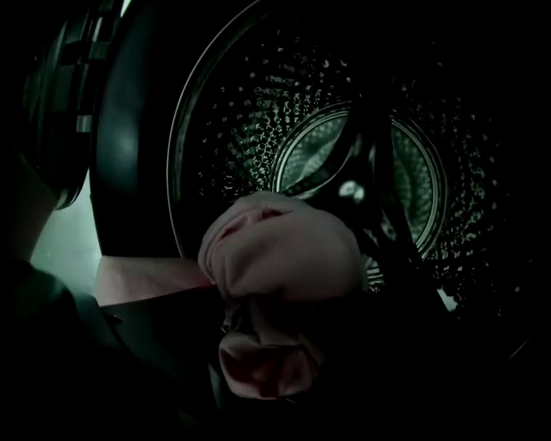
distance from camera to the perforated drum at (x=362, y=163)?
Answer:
Around 28.4 cm.
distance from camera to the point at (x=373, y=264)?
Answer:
Around 31.2 cm.
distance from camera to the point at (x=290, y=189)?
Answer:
Around 39.8 cm.
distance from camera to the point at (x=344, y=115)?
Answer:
Around 26.8 cm.
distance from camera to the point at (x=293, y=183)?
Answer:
Around 39.4 cm.
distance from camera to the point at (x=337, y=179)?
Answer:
Around 32.1 cm.
